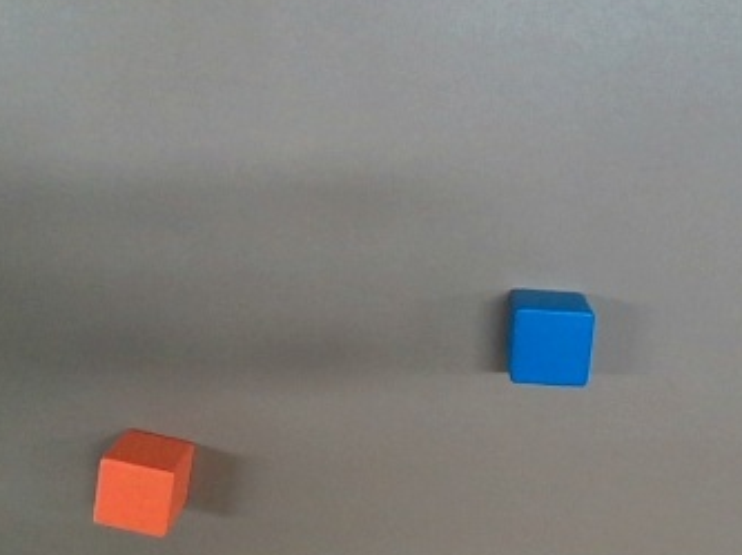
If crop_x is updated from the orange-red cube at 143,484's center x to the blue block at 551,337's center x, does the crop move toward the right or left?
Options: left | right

right

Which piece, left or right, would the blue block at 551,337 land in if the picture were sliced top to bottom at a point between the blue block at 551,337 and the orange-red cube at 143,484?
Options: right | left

right

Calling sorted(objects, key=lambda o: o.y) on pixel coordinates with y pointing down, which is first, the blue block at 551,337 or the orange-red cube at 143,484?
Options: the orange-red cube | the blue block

the blue block

